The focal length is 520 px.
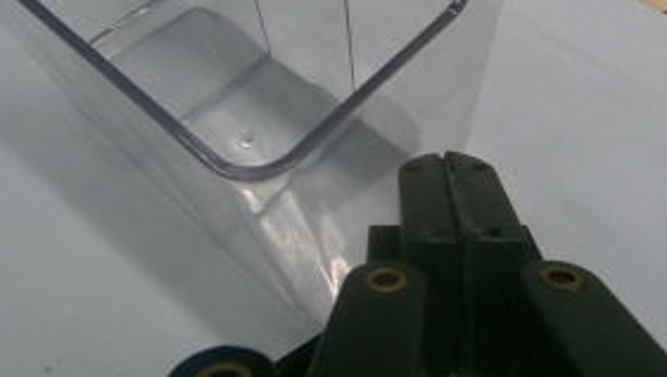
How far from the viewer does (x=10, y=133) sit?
0.595 feet

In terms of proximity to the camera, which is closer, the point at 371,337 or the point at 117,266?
the point at 371,337

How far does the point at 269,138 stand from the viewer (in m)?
0.18

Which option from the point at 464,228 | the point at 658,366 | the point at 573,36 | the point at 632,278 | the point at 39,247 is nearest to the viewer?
the point at 658,366

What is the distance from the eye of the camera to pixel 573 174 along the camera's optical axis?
0.15m

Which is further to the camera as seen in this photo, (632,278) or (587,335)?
(632,278)

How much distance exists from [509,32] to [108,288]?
15.7 centimetres

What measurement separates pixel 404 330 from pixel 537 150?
0.386ft

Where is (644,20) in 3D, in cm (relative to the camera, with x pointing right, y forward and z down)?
(11.9, 18.2, -6.5)

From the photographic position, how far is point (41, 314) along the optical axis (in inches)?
5.95

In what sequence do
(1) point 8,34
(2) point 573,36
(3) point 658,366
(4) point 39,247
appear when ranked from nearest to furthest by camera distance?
(3) point 658,366, (4) point 39,247, (2) point 573,36, (1) point 8,34

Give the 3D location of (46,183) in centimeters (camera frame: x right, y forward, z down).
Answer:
(-8.8, 17.1, -0.2)

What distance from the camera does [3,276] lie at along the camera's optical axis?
0.16 meters

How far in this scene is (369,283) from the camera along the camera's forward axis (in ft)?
0.23

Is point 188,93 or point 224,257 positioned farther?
point 188,93

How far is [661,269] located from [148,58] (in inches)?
7.37

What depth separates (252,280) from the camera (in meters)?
0.15

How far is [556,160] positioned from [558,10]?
0.225 feet

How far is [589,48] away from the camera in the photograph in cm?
17.8

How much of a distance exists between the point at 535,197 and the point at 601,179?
0.02m

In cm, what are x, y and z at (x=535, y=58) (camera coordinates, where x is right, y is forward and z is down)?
(7.3, 17.8, -4.7)

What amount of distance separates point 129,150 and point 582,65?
15.4 centimetres

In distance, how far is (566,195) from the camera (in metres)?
0.15
